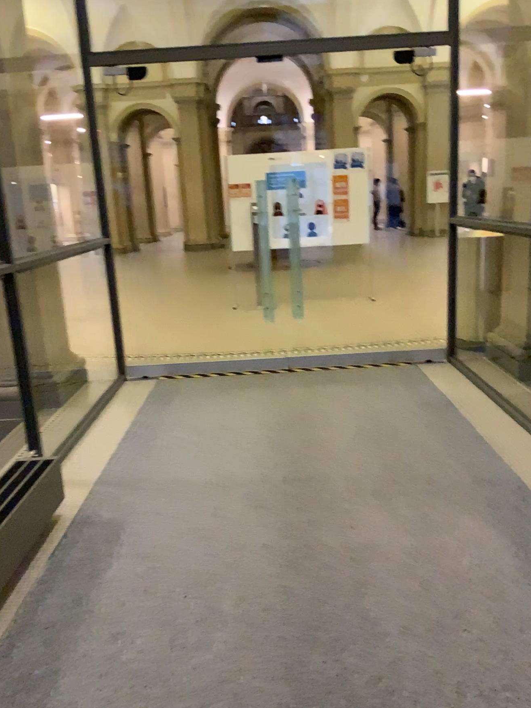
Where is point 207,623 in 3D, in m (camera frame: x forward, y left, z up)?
(2.19, 0.19, -0.91)

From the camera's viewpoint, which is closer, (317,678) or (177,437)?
(317,678)

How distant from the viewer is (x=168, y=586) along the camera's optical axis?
2.40 m

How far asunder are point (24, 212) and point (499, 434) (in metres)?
3.49

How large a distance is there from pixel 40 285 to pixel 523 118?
367 cm

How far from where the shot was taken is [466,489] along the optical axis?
302cm

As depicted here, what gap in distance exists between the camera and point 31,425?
3.71 metres

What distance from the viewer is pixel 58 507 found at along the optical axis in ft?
10.0

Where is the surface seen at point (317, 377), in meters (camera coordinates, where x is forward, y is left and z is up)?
(4.88, -0.39, -0.17)

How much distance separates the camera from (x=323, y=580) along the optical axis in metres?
2.38

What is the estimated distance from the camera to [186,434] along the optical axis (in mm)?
3944

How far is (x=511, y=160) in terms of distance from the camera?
4.55 m

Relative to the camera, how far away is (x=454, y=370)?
187 inches

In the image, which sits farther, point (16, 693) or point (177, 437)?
point (177, 437)

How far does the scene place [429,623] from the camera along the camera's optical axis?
212 centimetres

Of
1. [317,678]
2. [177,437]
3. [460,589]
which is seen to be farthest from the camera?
[177,437]

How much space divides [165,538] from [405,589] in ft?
3.37

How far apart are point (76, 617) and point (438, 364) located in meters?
3.37

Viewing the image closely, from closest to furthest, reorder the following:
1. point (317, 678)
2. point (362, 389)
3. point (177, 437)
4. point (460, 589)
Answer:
point (317, 678) < point (460, 589) < point (177, 437) < point (362, 389)

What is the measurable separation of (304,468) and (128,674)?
1590mm

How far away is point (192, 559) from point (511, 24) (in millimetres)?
4027

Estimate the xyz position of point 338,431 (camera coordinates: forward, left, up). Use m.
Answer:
(3.84, -0.43, -0.46)
